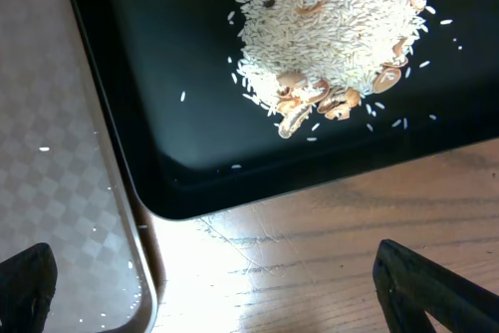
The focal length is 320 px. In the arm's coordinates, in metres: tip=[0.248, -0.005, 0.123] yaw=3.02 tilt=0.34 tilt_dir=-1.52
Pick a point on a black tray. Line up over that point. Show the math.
Black tray: pixel (161, 39)
Going straight down, the gripper lands at: (220, 184)
Offset right in the image ≈ -0.040 m
Offset up in the image ≈ 0.099 m
Image right, in the arm's axes = (cos(yaw), sin(yaw)) = (cos(3.02), sin(3.02)) = (-0.993, 0.121)
Image up, in the arm's axes = (-sin(yaw), cos(yaw)) = (-0.121, -0.993)
Move = offset right * image right + offset up * image up = -0.040 * (-0.993, 0.121) + 0.099 * (-0.121, -0.993) = (0.028, -0.103) m
Target = tip + move = (0.248, -0.005) + (0.028, -0.103) = (0.276, -0.108) m
Distance to move = sqrt(0.028^2 + (-0.103)^2) = 0.107 m
Lined up to begin with (within 0.02 m)? 0.107 >= 0.02, so no
